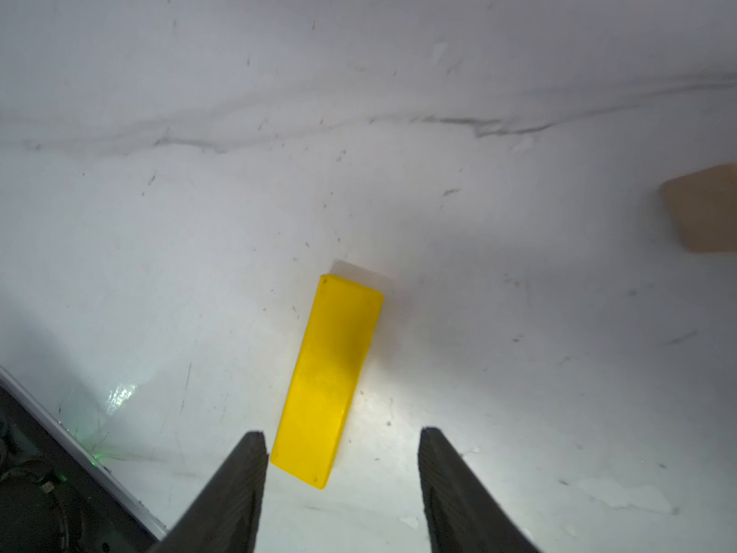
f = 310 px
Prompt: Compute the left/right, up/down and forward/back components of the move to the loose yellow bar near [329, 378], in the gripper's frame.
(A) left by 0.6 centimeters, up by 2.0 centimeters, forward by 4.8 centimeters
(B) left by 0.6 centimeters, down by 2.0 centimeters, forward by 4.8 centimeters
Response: B

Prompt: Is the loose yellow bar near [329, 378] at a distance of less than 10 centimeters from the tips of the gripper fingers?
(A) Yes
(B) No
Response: A

